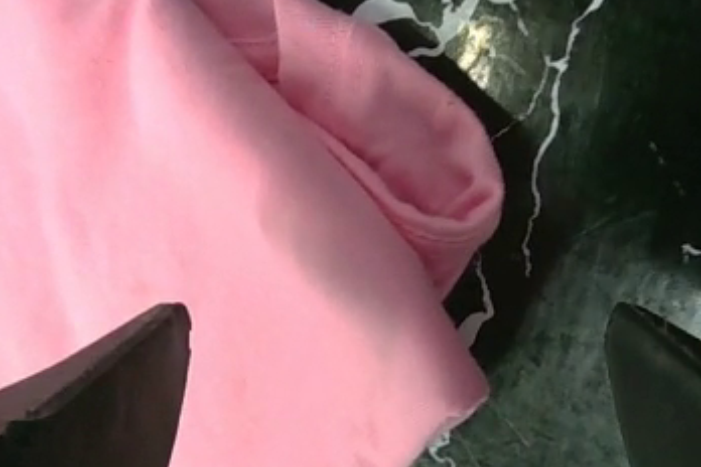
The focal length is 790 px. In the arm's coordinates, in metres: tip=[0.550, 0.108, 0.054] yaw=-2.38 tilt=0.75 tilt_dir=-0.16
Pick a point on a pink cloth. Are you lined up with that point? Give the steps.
Pink cloth: pixel (71, 137)
Going straight down, the gripper lands at: (430, 294)
Gap right in the picture ≈ -0.102 m
Gap up in the picture ≈ 0.024 m
Picture right, in the arm's axes = (cos(yaw), sin(yaw)) = (cos(-2.38), sin(-2.38)) = (-0.724, -0.690)
Picture up, in the arm's axes = (-sin(yaw), cos(yaw)) = (0.690, -0.724)
Move = gap right · picture right + gap up · picture up = -0.102 · (-0.724, -0.690) + 0.024 · (0.690, -0.724) = (0.090, 0.053) m
New position = tip + move = (0.550, 0.108) + (0.090, 0.053) = (0.640, 0.161) m
Length of the move = √(0.090² + 0.053²) = 0.104 m
Lined up (within 0.02 m)? 0.104 ≥ 0.02, so no
